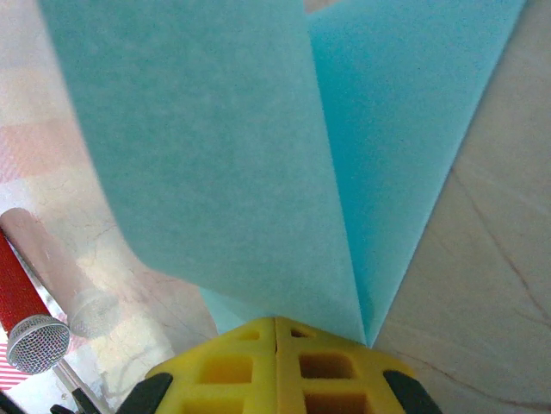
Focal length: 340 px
Relative to the camera, the paper near (258, 147) sits at a depth of 7 cm.
The z-distance from the camera to point (455, 345) is 6 cm.
In this photo, of point (248, 316) and point (80, 226), the more distant one is point (80, 226).
In the comparison between point (317, 338) and point (43, 120), the closer to the camera is point (317, 338).
From the viewpoint of this photo, point (248, 96) is 6 cm away.
In this image, the depth of point (201, 381) is roughly 6 cm.
